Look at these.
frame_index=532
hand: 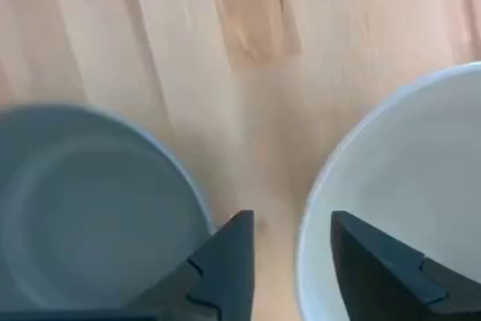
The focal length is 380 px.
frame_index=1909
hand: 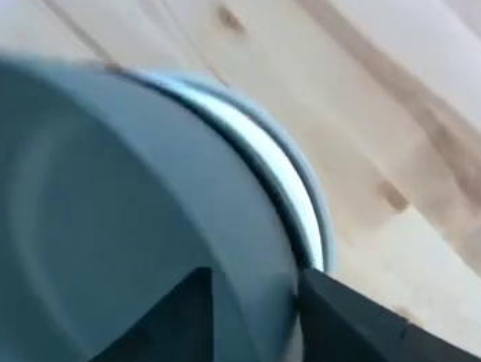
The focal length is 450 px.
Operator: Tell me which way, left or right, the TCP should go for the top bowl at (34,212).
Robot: left
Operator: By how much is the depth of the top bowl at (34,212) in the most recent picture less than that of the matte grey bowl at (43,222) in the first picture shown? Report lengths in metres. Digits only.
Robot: 0.055
